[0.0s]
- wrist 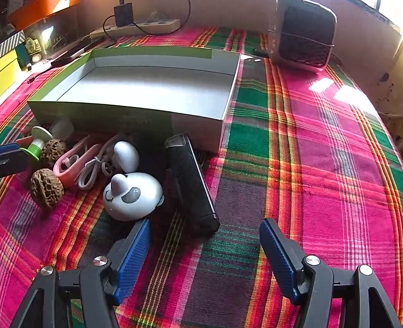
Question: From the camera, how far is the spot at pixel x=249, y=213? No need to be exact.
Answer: 130 mm.

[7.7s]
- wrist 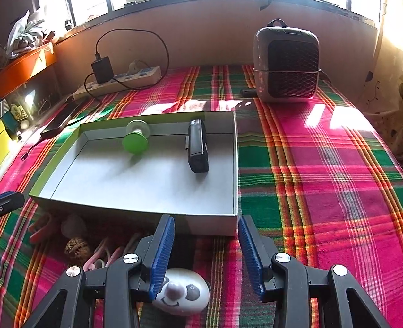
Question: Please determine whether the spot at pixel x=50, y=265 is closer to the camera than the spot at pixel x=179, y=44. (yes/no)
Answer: Yes.

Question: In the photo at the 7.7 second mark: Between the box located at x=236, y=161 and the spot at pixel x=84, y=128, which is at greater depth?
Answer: The spot at pixel x=84, y=128.

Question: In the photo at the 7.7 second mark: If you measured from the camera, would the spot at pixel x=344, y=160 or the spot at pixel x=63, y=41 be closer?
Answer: The spot at pixel x=344, y=160.

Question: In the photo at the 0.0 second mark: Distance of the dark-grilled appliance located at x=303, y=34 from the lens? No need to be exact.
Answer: 233 mm.

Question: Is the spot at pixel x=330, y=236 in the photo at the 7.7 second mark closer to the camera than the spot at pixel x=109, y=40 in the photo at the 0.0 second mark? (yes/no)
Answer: Yes.

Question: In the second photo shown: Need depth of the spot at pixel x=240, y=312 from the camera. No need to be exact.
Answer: 114 mm.

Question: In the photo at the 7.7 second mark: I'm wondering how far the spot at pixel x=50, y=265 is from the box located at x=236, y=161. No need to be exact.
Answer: 226 mm.

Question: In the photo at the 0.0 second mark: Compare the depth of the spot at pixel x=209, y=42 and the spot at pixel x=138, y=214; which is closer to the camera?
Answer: The spot at pixel x=138, y=214.

